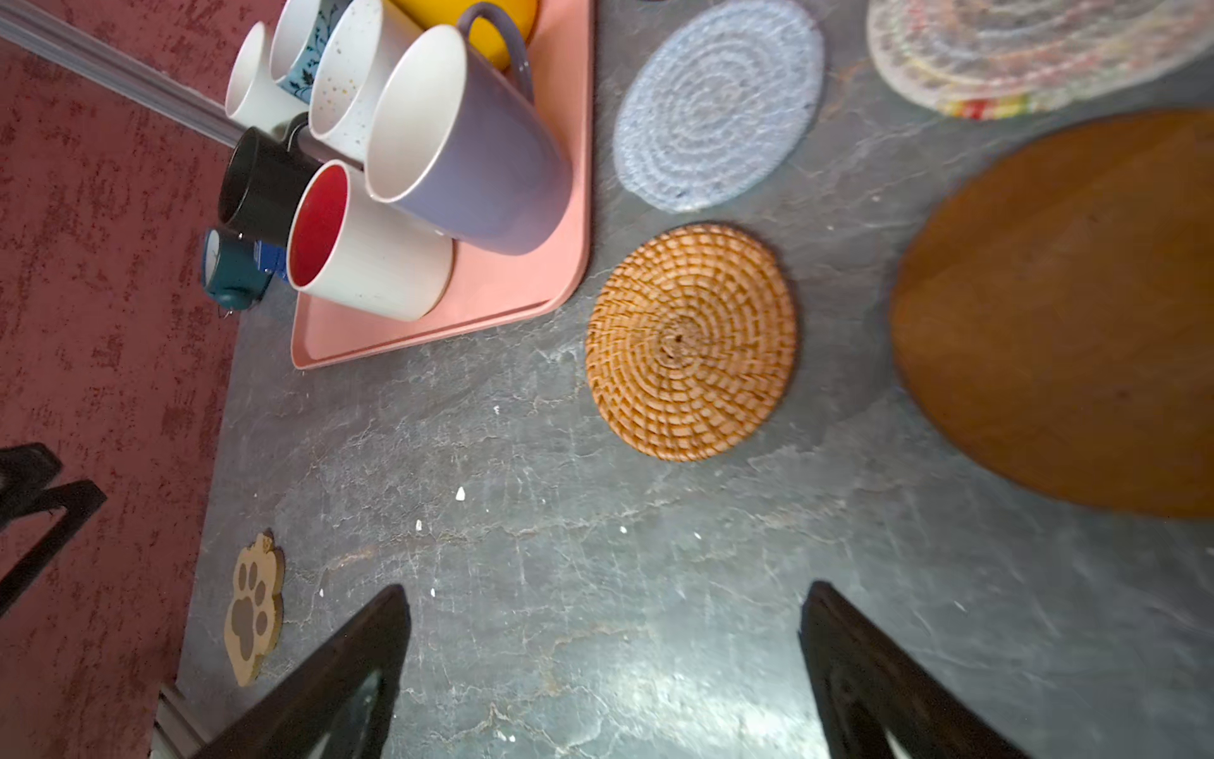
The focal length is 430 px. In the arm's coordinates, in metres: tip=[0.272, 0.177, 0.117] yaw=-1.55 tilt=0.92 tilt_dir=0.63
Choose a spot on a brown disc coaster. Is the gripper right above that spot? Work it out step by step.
Brown disc coaster: pixel (693, 322)
Where the gripper would land: (746, 550)
Offset right in the picture: about -0.015 m
Offset up in the picture: about 0.094 m
Picture right, in the arm's axes = (cos(yaw), sin(yaw)) = (cos(-1.55), sin(-1.55)) = (0.021, -1.000)
Picture up, in the arm's axes = (-sin(yaw), cos(yaw)) = (1.000, 0.021)
Move = offset right * picture right + offset up * picture up = -0.015 * (0.021, -1.000) + 0.094 * (1.000, 0.021) = (0.094, 0.017) m
Goal = tip + move = (0.272, 0.177) + (0.094, 0.017) = (0.366, 0.194) m
Length of the move = sqrt(0.094^2 + 0.017^2) = 0.096 m
Lined up (within 0.02 m)? 0.096 >= 0.02, so no
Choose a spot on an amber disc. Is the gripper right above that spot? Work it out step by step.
Amber disc: pixel (1051, 309)
Where the gripper would land: (746, 550)
Offset right in the picture: about 0.103 m
Offset up in the picture: about 0.073 m
Picture right, in the arm's axes = (cos(yaw), sin(yaw)) = (cos(-1.55), sin(-1.55)) = (0.021, -1.000)
Picture up, in the arm's axes = (-sin(yaw), cos(yaw)) = (1.000, 0.021)
Move = offset right * picture right + offset up * picture up = 0.103 * (0.021, -1.000) + 0.073 * (1.000, 0.021) = (0.075, -0.101) m
Goal = tip + move = (0.272, 0.177) + (0.075, -0.101) = (0.347, 0.076) m
Length of the move = sqrt(0.075^2 + (-0.101)^2) = 0.126 m
Lined up (within 0.02 m)? 0.126 >= 0.02, so no
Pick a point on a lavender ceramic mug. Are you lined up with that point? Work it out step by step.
Lavender ceramic mug: pixel (465, 159)
Where the gripper would land: (746, 550)
Offset right in the picture: about -0.092 m
Offset up in the picture: about 0.166 m
Picture right, in the arm's axes = (cos(yaw), sin(yaw)) = (cos(-1.55), sin(-1.55)) = (0.021, -1.000)
Picture up, in the arm's axes = (-sin(yaw), cos(yaw)) = (1.000, 0.021)
Move = offset right * picture right + offset up * picture up = -0.092 * (0.021, -1.000) + 0.166 * (1.000, 0.021) = (0.164, 0.095) m
Goal = tip + move = (0.272, 0.177) + (0.164, 0.095) = (0.436, 0.272) m
Length of the move = sqrt(0.164^2 + 0.095^2) = 0.190 m
Lined up (within 0.02 m)? 0.190 >= 0.02, so no
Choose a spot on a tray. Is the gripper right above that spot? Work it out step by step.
Tray: pixel (503, 288)
Where the gripper would land: (746, 550)
Offset right in the picture: about -0.147 m
Offset up in the picture: about 0.144 m
Picture right, in the arm's axes = (cos(yaw), sin(yaw)) = (cos(-1.55), sin(-1.55)) = (0.021, -1.000)
Picture up, in the arm's axes = (-sin(yaw), cos(yaw)) = (1.000, 0.021)
Move = offset right * picture right + offset up * picture up = -0.147 * (0.021, -1.000) + 0.144 * (1.000, 0.021) = (0.141, 0.150) m
Goal = tip + move = (0.272, 0.177) + (0.141, 0.150) = (0.413, 0.327) m
Length of the move = sqrt(0.141^2 + 0.150^2) = 0.206 m
Lined up (within 0.02 m)? 0.206 >= 0.02, so no
